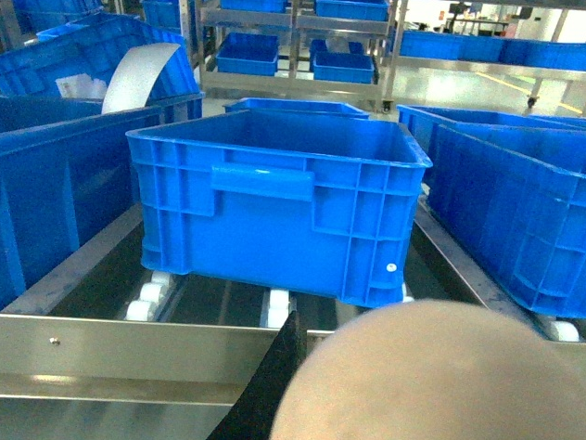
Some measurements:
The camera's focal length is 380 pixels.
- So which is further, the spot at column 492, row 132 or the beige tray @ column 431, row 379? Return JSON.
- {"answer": "spot at column 492, row 132"}
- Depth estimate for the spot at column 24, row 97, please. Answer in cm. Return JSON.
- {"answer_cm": 74.4}
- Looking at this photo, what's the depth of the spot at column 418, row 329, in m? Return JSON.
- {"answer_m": 0.076}
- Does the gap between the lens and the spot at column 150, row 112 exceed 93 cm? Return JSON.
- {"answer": false}
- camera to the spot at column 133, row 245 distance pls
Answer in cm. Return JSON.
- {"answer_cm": 51.1}
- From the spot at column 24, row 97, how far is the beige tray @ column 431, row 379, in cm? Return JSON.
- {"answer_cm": 91.4}
